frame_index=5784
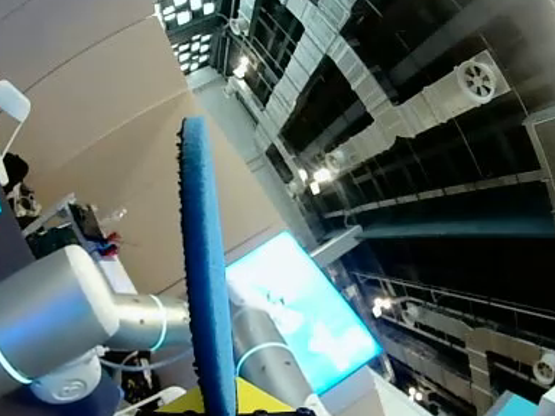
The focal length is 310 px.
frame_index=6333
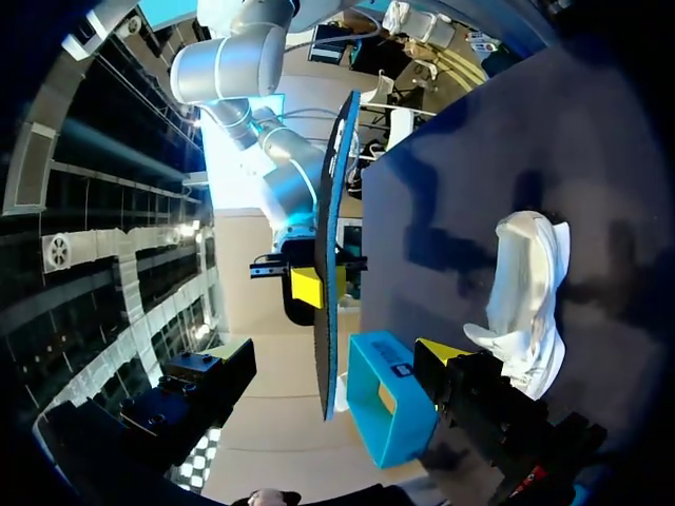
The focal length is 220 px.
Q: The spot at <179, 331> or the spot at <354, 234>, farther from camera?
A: It would be the spot at <179, 331>.
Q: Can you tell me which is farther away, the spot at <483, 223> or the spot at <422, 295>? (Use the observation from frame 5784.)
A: Looks like the spot at <422, 295>.
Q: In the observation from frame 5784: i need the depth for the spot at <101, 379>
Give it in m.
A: The spot at <101, 379> sits about 0.75 metres away.
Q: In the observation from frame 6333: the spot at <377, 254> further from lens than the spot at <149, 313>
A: no
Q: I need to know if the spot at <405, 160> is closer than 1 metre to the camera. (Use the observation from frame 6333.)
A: yes
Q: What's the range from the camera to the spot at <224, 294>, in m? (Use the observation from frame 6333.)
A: Depth: 2.36 metres.
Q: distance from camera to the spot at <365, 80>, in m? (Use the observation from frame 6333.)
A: I'd estimate 1.89 metres.
